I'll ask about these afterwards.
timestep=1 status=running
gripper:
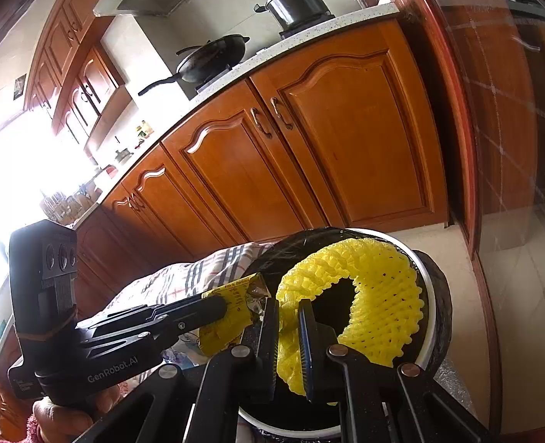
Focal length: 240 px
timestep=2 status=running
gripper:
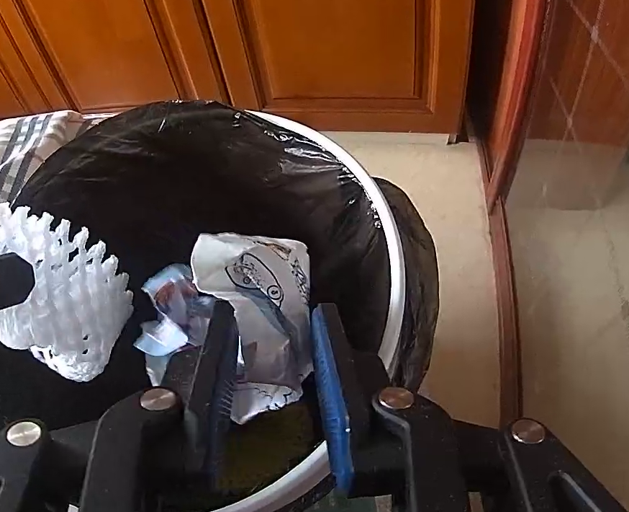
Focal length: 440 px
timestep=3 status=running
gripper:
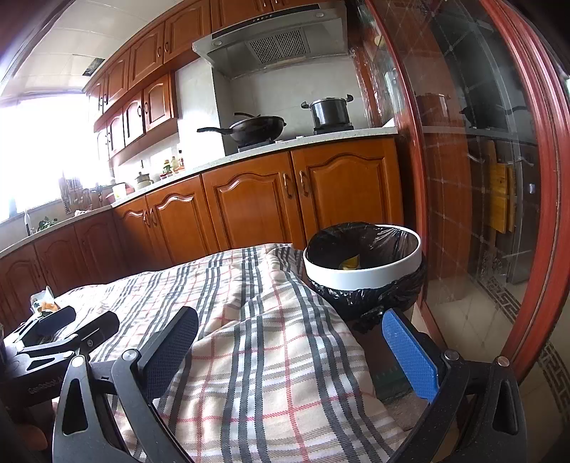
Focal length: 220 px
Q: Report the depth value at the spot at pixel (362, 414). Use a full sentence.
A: As far as I can tell, the spot at pixel (362, 414) is 116 millimeters from the camera.
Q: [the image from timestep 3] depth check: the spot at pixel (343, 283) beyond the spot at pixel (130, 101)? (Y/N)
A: N
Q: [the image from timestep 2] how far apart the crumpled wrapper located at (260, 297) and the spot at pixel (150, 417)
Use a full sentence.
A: A string stretched from the crumpled wrapper located at (260, 297) to the spot at pixel (150, 417) would measure 73 millimeters.
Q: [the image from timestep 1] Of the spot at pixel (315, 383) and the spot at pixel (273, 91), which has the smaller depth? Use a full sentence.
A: Comparing the spot at pixel (315, 383) and the spot at pixel (273, 91), the smaller distance from the camera belongs to the spot at pixel (315, 383).
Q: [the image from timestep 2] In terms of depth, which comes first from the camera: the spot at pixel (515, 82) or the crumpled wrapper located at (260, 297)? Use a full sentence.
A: In the comparison between the spot at pixel (515, 82) and the crumpled wrapper located at (260, 297), the closer to the camera is the crumpled wrapper located at (260, 297).
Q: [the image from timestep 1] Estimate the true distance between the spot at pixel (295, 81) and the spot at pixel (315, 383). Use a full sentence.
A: The real-world distance between the spot at pixel (295, 81) and the spot at pixel (315, 383) is approximately 637 millimeters.
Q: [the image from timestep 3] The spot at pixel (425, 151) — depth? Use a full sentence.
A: The depth of the spot at pixel (425, 151) is 587 millimeters.
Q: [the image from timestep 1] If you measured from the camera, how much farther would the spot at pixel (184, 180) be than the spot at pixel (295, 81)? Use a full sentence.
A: The depth gap between the spot at pixel (295, 81) and the farther spot at pixel (184, 180) is 343 millimeters.
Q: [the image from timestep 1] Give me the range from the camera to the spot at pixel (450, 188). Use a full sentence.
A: The camera is separated from the spot at pixel (450, 188) by 615 millimeters.
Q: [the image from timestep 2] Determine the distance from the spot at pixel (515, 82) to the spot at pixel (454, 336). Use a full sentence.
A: A straight line from the spot at pixel (515, 82) to the spot at pixel (454, 336) would be 378 millimeters long.
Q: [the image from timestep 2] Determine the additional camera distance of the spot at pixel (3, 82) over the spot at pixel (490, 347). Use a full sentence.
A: The camera's distance to the spot at pixel (3, 82) is greater than its distance to the spot at pixel (490, 347) by 127 millimeters.
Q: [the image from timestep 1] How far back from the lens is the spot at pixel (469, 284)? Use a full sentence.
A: The distance from the camera to the spot at pixel (469, 284) comes out to 492 millimeters.
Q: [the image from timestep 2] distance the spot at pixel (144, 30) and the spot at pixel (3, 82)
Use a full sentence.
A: The spot at pixel (144, 30) and the spot at pixel (3, 82) are 422 millimeters apart.
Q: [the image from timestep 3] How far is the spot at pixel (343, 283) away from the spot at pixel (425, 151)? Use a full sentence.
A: The direct distance between the spot at pixel (343, 283) and the spot at pixel (425, 151) works out to 619 millimeters.
